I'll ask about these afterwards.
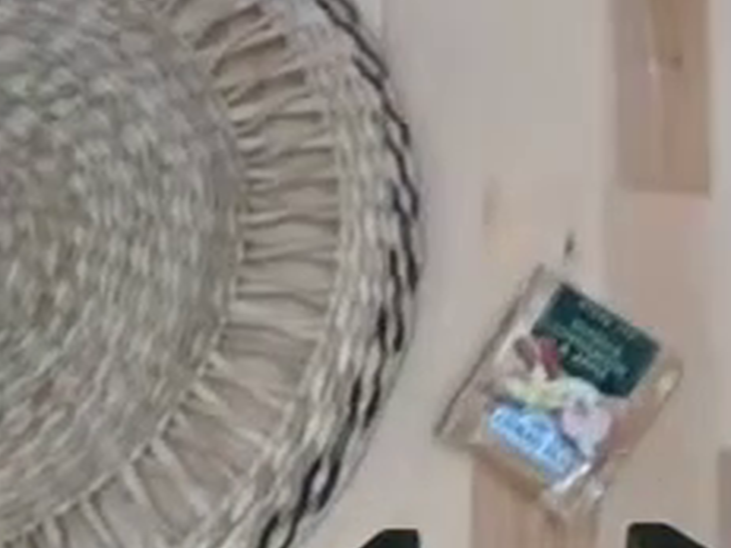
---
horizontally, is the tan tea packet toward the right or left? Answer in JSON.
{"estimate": "right"}

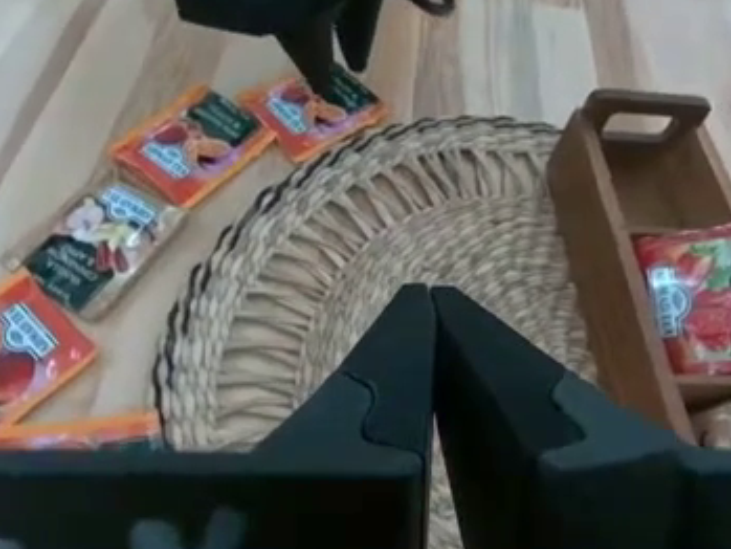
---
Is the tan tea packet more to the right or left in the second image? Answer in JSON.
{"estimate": "left"}

